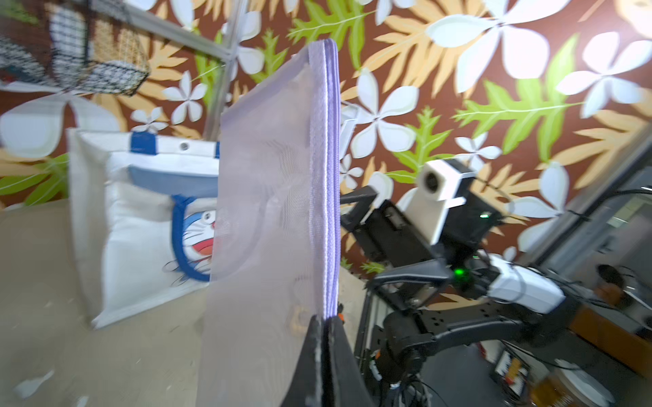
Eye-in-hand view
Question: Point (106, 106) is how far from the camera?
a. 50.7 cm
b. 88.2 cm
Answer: a

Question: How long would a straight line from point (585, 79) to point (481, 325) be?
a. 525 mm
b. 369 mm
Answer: a

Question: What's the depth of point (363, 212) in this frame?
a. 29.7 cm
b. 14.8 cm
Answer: a

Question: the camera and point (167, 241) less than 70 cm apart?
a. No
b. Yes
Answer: b

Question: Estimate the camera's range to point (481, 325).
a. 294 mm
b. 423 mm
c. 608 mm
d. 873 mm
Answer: b

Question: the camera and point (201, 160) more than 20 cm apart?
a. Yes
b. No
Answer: a

